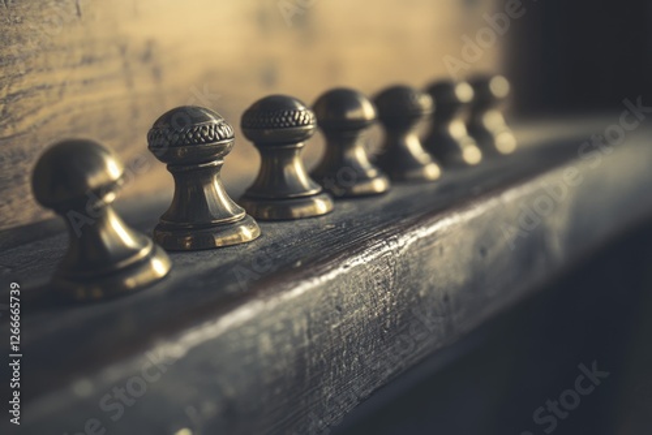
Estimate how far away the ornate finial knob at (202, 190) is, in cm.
32.4
